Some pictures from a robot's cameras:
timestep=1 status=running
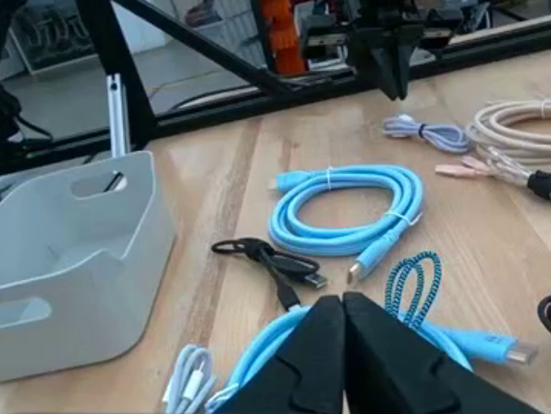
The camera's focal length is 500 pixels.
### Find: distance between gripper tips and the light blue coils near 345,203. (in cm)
35.1 cm

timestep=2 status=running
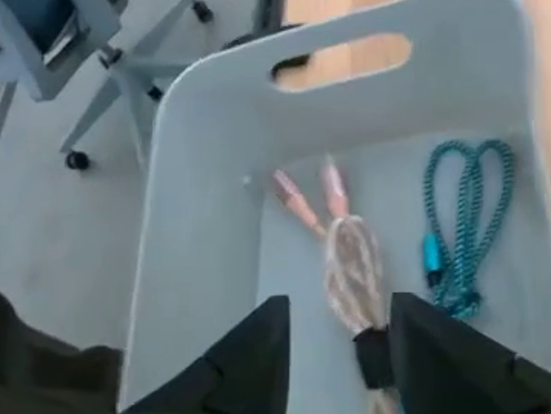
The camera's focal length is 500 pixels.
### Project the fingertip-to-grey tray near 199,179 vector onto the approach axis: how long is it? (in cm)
10.7 cm

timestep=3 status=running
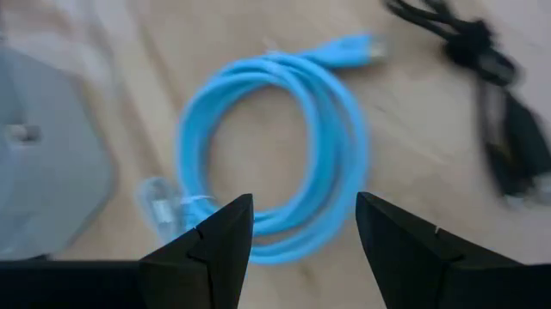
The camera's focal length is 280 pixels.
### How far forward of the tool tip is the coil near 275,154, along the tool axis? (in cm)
8.3 cm

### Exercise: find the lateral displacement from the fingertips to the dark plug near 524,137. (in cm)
10.1 cm to the right

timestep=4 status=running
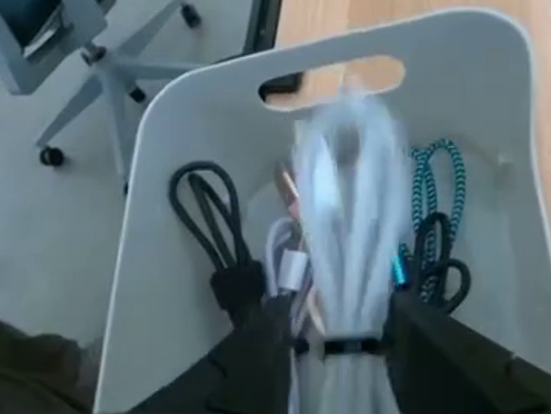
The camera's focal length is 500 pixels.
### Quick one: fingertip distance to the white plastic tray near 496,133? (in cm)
11.0 cm

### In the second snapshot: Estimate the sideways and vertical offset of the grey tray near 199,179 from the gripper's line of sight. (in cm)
4.9 cm to the left and 0.1 cm up

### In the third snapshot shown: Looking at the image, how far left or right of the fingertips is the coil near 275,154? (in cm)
1.1 cm to the left

